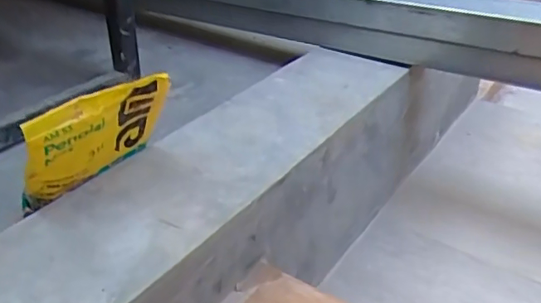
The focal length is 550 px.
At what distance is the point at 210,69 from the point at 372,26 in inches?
13.32

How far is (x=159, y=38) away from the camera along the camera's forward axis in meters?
1.176

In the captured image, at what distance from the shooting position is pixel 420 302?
0.791m

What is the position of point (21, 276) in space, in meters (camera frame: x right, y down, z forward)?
(-0.215, 0.108, 0.472)

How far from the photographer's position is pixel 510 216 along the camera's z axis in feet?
3.246

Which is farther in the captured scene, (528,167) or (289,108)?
(528,167)

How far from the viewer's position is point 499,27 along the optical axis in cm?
76.9

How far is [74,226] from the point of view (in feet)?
1.726

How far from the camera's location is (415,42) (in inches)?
33.41

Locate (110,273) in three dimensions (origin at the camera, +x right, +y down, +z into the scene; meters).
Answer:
(-0.139, 0.106, 0.476)

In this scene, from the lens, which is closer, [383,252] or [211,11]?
[383,252]

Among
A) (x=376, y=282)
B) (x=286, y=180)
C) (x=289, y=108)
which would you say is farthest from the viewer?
(x=376, y=282)

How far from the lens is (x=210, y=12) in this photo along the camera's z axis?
42.39 inches

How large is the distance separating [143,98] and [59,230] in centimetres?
15.5

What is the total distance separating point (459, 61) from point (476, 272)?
1.081 feet

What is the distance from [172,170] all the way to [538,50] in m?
0.513

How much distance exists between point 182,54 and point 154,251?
670 mm

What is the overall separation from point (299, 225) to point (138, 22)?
70.9 cm

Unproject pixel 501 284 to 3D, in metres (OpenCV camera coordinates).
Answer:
(0.352, 0.203, 0.832)

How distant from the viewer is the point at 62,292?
1.491ft

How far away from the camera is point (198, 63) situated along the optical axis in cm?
107.7

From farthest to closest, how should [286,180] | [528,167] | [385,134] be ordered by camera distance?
[528,167] > [385,134] > [286,180]

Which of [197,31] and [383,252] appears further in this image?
[197,31]
